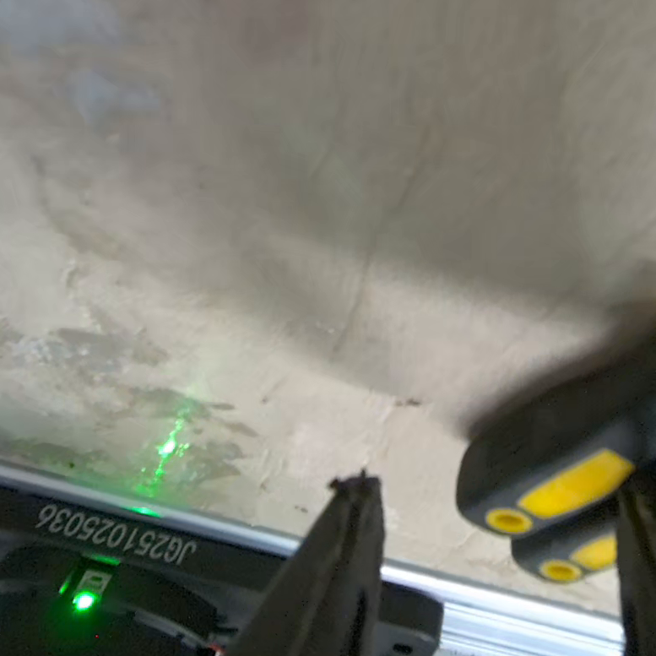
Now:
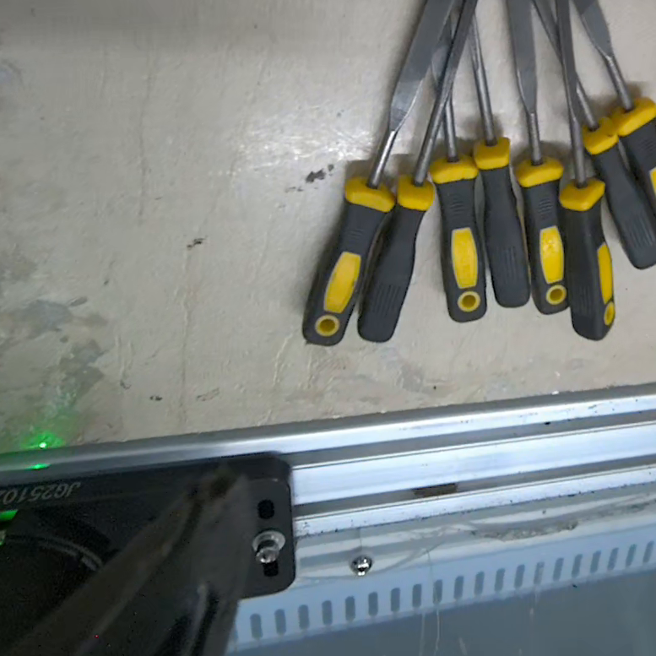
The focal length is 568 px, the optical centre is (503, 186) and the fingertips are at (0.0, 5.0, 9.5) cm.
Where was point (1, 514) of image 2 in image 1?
[103, 558]
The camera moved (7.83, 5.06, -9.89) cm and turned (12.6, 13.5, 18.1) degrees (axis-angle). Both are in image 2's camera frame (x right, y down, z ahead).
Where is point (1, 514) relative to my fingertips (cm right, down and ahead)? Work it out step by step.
In image 1: (103, 558)
Lens distortion: small
Without the rotation = (103, 558) rotated by (-12.6, -13.5, -18.1) degrees = (-46, 1107)
Disparity in y = 1107 − 514 = 593 px
Pixels from centre = 1107 − 186 = 921 px
Depth = (focal length × move down − pixels from centre × move ahead) ÷ disparity = (568 × 5.06 − 921 × (-9.89)) ÷ 593 = (2874.08 − (-9108.69)) ÷ 593 = 11982.77 ÷ 593 = 20.2 cm
Right of the camera ≈ -17.9 cm
Down from the camera ≈ 11.0 cm
Offset = (right, down, depth) − fingertips = (-17.9, 11.0, 20.2) − (0.0, 5.0, 9.5) = (-17.9, 6.0, 10.7) cm
Between the fingers? no
